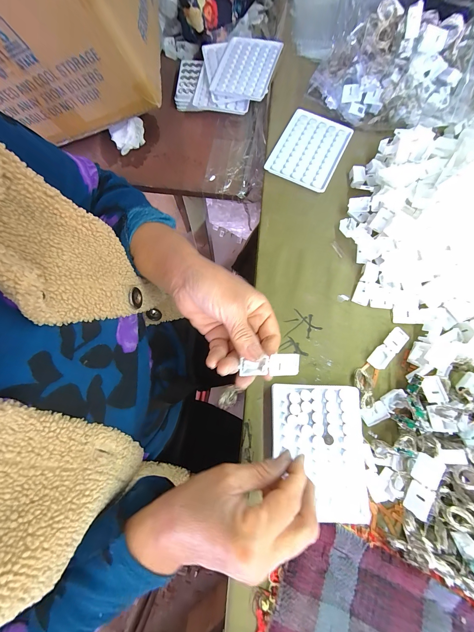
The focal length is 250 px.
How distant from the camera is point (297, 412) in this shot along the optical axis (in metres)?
0.267

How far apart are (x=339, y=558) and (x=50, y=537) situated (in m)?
0.249

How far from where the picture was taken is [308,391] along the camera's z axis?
0.274 m

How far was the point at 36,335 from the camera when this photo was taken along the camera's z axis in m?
0.199

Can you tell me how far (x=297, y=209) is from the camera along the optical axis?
351 millimetres

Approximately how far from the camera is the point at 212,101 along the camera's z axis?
0.417 m

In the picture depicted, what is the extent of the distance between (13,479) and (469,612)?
39.1 cm

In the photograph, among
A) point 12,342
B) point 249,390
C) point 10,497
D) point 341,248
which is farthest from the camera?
point 341,248

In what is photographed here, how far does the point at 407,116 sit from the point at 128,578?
607 millimetres

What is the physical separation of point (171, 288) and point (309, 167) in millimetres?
277

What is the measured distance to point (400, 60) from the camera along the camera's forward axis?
304 mm

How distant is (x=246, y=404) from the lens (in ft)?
0.951

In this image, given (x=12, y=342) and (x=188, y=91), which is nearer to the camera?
(x=12, y=342)

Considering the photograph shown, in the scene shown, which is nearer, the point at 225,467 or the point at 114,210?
the point at 225,467

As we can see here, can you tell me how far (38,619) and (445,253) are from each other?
526 millimetres

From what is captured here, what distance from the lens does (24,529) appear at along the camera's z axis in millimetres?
157

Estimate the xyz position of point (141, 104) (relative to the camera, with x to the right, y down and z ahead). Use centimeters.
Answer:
(-13.6, -30.1, 35.5)

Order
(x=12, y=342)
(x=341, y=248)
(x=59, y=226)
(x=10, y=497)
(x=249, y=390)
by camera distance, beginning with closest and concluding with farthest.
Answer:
(x=10, y=497) < (x=12, y=342) < (x=59, y=226) < (x=249, y=390) < (x=341, y=248)

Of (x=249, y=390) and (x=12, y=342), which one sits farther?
(x=249, y=390)

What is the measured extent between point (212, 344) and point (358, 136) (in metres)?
0.391

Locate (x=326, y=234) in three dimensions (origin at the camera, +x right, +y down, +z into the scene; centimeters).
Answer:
(12.2, -11.0, 34.0)

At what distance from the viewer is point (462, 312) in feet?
0.977

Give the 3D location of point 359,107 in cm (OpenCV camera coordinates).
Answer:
(17.6, -29.9, 35.9)
